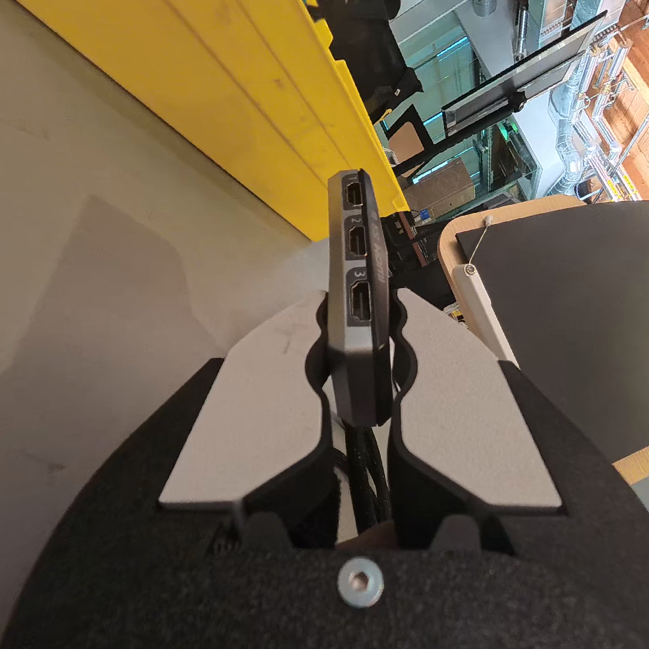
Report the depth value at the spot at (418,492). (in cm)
6.9 cm.
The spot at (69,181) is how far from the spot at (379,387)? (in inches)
5.6 in.
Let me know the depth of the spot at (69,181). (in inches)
6.1 in.
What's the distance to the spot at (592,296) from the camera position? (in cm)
41.6 cm.
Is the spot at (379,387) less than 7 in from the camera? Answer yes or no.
Yes.
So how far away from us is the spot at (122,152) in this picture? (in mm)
188 mm.
